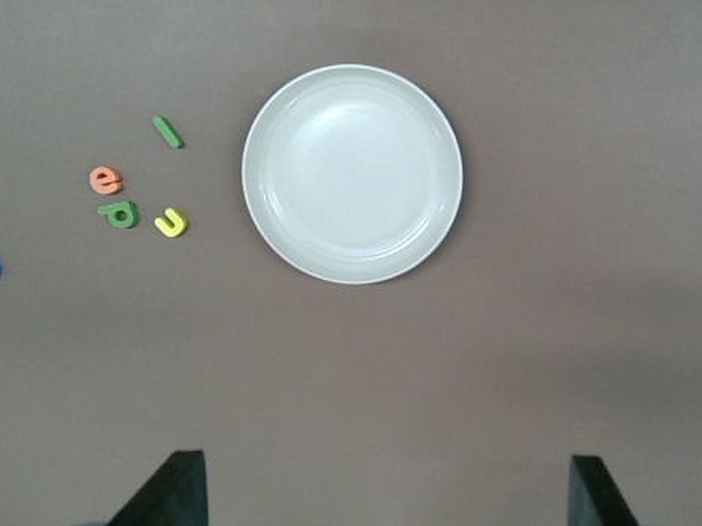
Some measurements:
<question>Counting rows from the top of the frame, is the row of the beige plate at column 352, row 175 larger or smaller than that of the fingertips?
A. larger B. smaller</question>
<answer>B.</answer>
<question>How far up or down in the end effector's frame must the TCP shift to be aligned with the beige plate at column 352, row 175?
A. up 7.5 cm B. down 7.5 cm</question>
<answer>A.</answer>
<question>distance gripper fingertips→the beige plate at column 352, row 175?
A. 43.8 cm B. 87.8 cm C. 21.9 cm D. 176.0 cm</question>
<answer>A.</answer>
